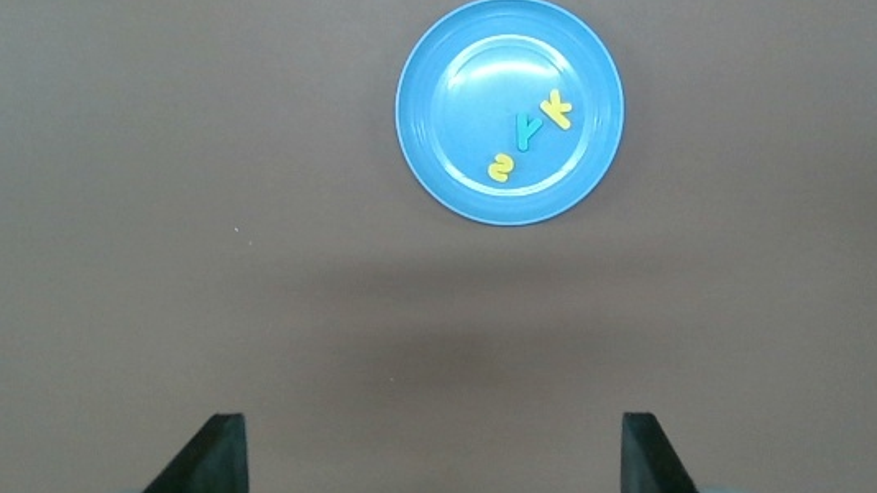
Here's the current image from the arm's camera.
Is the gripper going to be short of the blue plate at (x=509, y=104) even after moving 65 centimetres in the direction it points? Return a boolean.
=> false
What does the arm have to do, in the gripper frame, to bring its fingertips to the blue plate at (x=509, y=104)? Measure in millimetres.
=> right: 39 / up: 99 / forward: 412
